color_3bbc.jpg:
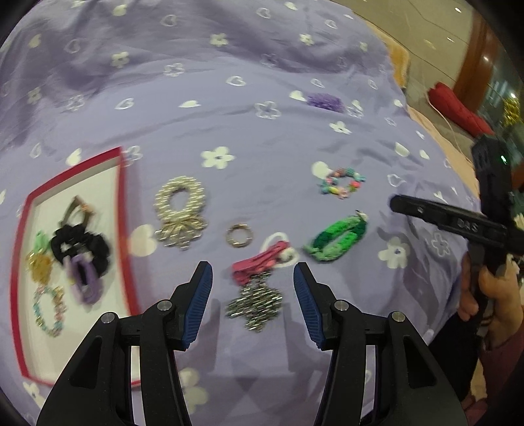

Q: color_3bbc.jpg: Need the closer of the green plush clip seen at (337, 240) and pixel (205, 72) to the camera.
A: green plush clip seen at (337, 240)
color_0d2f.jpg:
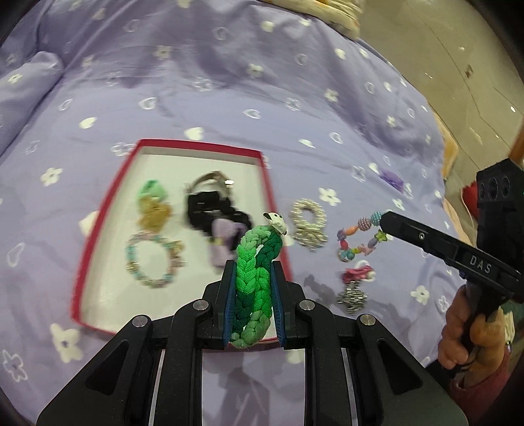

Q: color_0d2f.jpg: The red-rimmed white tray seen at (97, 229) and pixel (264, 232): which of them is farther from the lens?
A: red-rimmed white tray seen at (97, 229)
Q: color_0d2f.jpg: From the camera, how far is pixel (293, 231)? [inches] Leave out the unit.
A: 10.7
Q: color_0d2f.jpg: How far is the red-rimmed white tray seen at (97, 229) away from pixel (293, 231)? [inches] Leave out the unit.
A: 9.7
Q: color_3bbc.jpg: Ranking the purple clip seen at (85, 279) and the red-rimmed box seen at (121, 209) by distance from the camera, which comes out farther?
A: red-rimmed box
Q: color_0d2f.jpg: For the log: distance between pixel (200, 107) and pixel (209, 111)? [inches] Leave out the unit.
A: 0.9
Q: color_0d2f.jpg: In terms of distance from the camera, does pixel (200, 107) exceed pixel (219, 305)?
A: yes
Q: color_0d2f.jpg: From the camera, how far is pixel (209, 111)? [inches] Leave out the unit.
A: 15.5
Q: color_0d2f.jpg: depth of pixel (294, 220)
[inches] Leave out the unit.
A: 11.2
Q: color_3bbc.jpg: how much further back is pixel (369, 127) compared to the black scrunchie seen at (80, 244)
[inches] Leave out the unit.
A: 7.2
